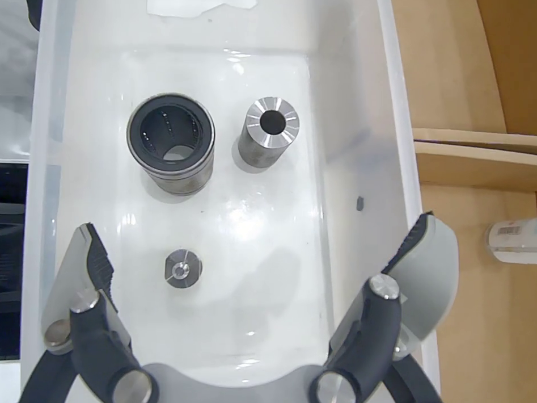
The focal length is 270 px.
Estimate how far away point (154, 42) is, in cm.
23.2
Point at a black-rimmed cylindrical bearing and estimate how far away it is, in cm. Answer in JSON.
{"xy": [170, 145], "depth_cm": 22.1}
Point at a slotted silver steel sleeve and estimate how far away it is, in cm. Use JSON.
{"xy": [269, 135], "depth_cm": 18.8}
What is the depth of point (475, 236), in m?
0.247
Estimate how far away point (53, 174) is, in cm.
13.1
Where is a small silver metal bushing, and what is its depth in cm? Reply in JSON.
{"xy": [182, 271], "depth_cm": 17.2}
